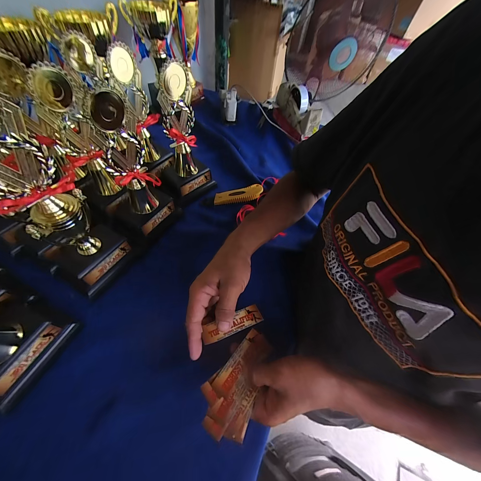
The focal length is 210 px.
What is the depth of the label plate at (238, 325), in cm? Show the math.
Opposite edges: (201, 336), (259, 311)
True size ≈ 8.4 cm
Size in the image = √((259 − 201)² + (336 − 311)²) = 63 px
Depth = focal length × true size / size in the image = 210 × 8.4 / 63 = 28.0 cm
